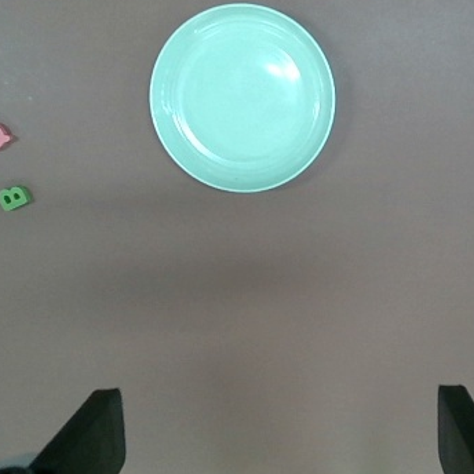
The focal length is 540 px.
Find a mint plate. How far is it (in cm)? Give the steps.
Position in the image: (243, 97)
Edges: (242, 3), (242, 192)
Span in the image = 192 - 3 = 189 px
Real span: about 20.0 cm
Depth = focal length * real span / span in the image = 540 * 20.0 / 189 = 57.1 cm
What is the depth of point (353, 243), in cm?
62.0
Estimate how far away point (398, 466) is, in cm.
67.1
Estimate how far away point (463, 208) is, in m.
0.610
